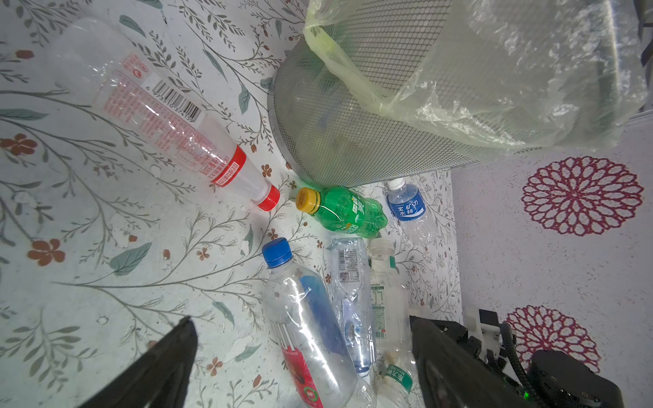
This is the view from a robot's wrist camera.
Distance and direction, both horizontal and vertical, from the gripper's aim to the red-capped bottle at (152, 106)?
1) right 12 cm, then up 7 cm
2) left 12 cm, then down 7 cm
3) right 12 cm, then down 7 cm
4) left 12 cm, then up 7 cm
4
Gripper needs to go left or right to reach the green bottle at (350, 211)?
1) right
2) left
1
If we only count the gripper's forward direction, how far is the red-capped bottle at (152, 106) from the fingertips?
1) 4 cm
2) 7 cm
3) 12 cm
3
hmm, the blue-labelled bottle at (406, 208)... left of my hand or right?
1) right
2) left
1
Measured only along the gripper's pointing direction, how far away from the fingertips is the blue-labelled bottle at (406, 208)?
1) 129 cm
2) 253 cm
3) 66 cm
4) 34 cm
4
find the forward offset of the green bottle at (350, 211) from the fingertips along the gripper's axis
1) 79 cm
2) 21 cm
3) 33 cm
4) 51 cm
2
